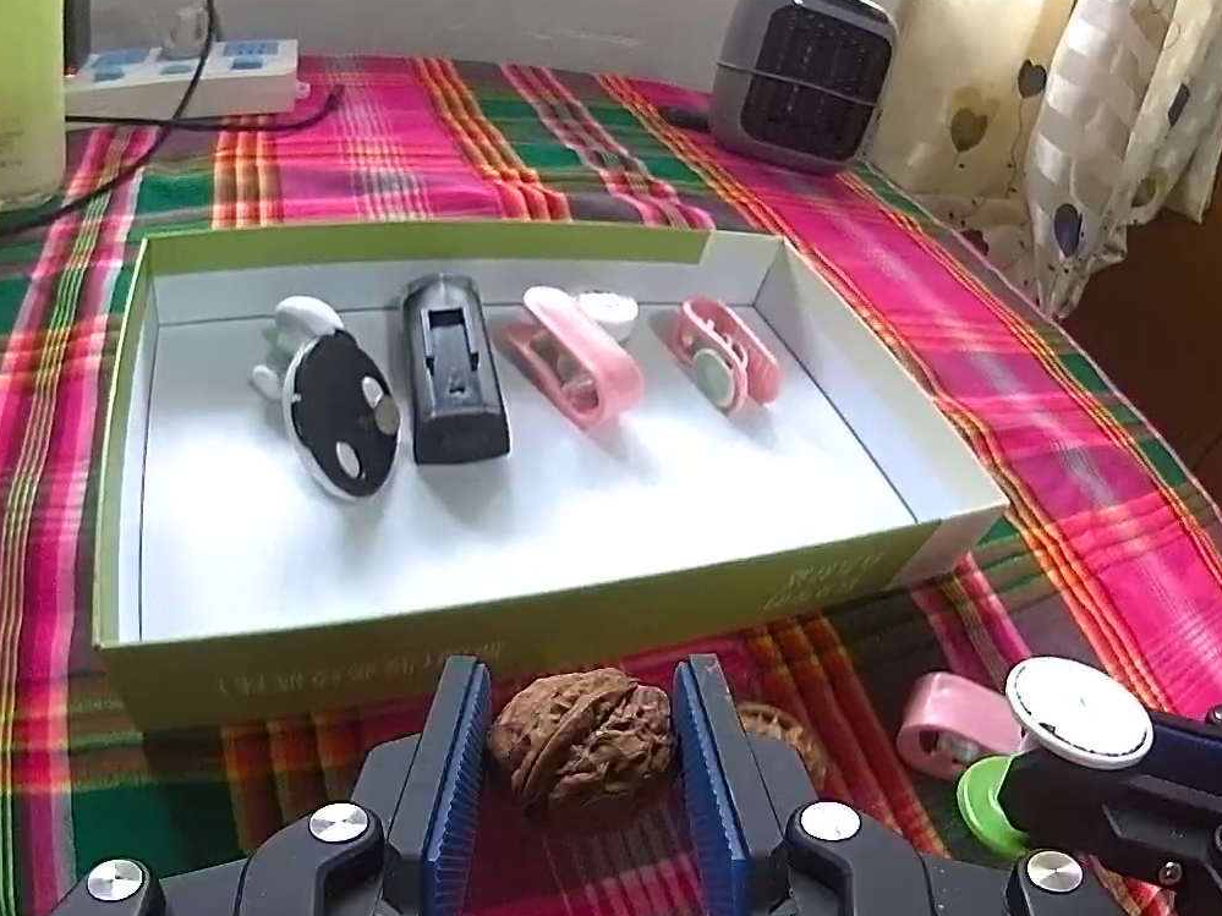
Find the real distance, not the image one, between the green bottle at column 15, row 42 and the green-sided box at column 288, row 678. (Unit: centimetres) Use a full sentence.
The 3D distance between the green bottle at column 15, row 42 and the green-sided box at column 288, row 678 comes to 29.1 centimeters.

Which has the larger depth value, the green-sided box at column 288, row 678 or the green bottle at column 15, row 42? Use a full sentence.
Of the green-sided box at column 288, row 678 and the green bottle at column 15, row 42, the one farther from the camera is the green bottle.

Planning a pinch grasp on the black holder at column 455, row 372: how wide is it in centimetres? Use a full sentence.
The span of the black holder at column 455, row 372 from edge to edge is 2.4 centimeters.

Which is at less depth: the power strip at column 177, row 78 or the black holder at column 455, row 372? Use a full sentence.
Between the power strip at column 177, row 78 and the black holder at column 455, row 372, the lens is nearest to the black holder.

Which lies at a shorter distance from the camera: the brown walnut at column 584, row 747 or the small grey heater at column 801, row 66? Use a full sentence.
Checking the brown walnut at column 584, row 747 against the small grey heater at column 801, row 66, the one with less depth is the brown walnut.

